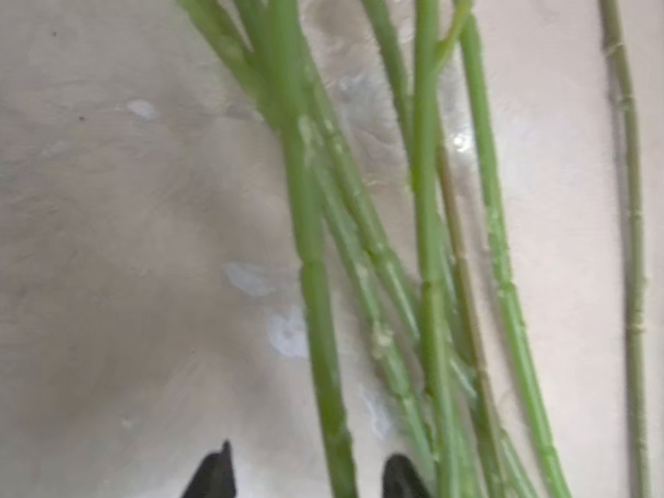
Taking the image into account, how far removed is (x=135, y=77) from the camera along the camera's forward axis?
0.11 metres

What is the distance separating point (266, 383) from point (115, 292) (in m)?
0.04

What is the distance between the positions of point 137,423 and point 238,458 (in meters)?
0.03

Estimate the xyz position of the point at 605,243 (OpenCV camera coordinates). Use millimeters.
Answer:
(89, -3, 173)

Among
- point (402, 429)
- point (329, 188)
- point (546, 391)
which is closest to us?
point (329, 188)

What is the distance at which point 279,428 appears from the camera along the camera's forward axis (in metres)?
0.13

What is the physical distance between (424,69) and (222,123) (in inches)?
2.07

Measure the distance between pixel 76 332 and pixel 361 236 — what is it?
0.216 ft

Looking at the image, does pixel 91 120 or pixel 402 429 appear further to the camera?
pixel 402 429

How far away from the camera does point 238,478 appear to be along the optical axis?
0.12m

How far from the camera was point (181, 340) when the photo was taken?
4.55 inches

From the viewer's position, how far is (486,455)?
152 millimetres

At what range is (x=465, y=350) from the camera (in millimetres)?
147

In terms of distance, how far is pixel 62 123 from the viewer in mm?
101

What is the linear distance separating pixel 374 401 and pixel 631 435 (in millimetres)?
104

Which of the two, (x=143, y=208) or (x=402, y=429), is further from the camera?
(x=402, y=429)

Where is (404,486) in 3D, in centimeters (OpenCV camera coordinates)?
(1.1, 3.5, 8.7)

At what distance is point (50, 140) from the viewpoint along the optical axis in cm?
10.0

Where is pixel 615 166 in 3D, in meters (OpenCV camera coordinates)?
(0.093, -0.026, 0.173)

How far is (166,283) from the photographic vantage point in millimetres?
113

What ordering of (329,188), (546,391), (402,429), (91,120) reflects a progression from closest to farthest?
(91,120) < (329,188) < (402,429) < (546,391)

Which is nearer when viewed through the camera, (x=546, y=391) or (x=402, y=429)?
(x=402, y=429)

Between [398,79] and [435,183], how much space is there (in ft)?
0.09
